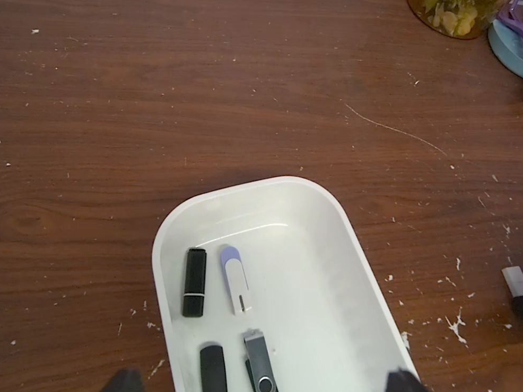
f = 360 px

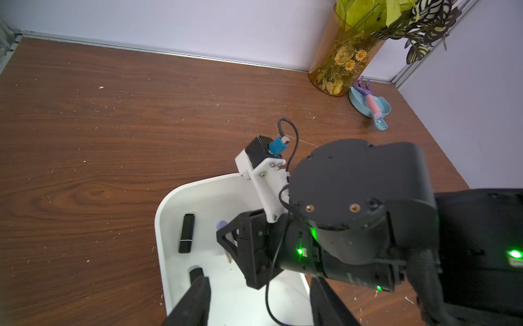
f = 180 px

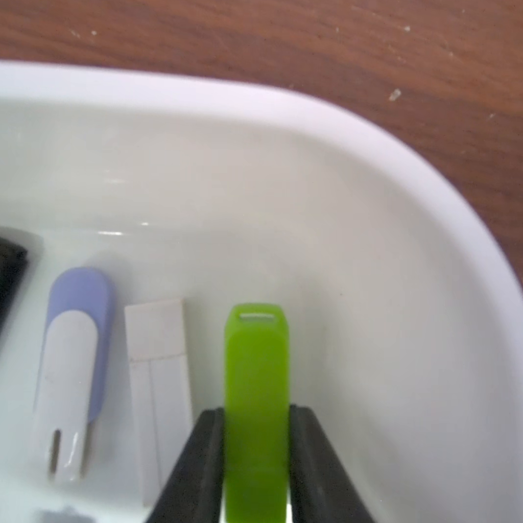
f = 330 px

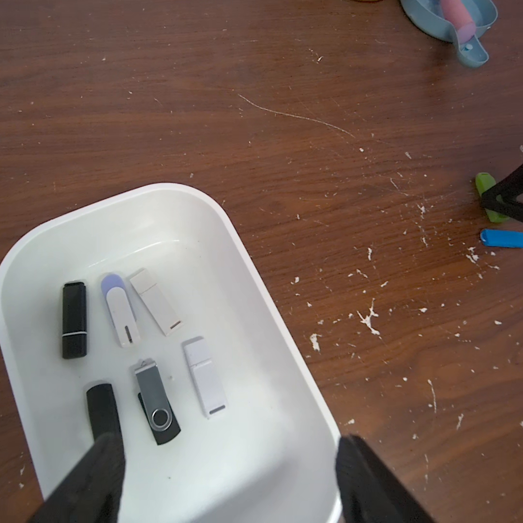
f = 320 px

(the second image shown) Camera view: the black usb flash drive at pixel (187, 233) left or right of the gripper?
To line up with the black usb flash drive at pixel (187, 233), the gripper must shift left.
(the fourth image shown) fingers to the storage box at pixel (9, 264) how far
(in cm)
Measured at the fingertips, my distance to the storage box at pixel (9, 264) is 18.8 centimetres.
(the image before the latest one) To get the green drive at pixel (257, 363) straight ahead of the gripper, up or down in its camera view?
To aim directly at the green drive at pixel (257, 363), the end effector must shift, in its own camera frame, up.
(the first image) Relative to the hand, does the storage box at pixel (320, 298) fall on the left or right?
To reach the storage box at pixel (320, 298), the hand has to go right.
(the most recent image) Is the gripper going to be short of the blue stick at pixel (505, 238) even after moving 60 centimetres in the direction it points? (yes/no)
no
